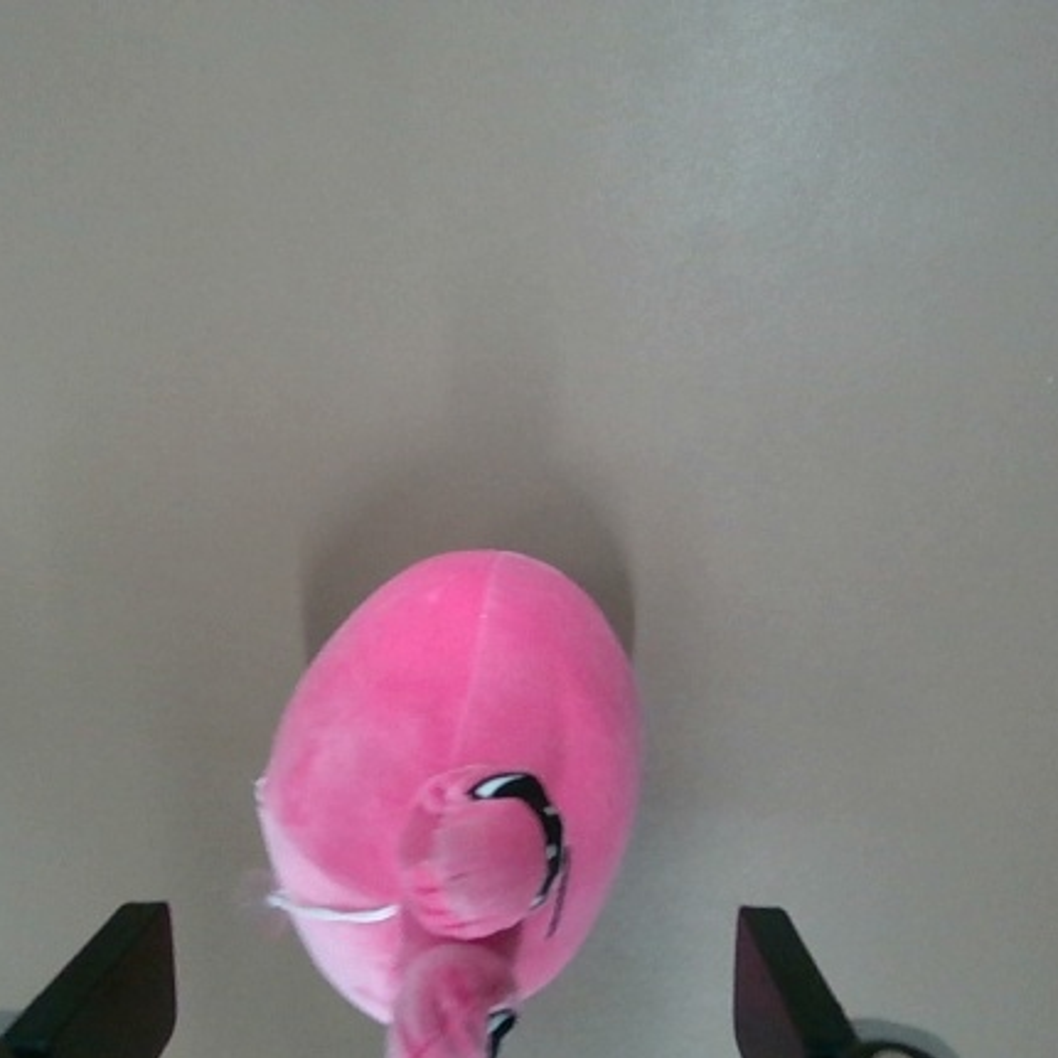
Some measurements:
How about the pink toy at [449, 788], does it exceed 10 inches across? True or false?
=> false
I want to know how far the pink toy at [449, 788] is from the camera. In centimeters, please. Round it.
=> 30
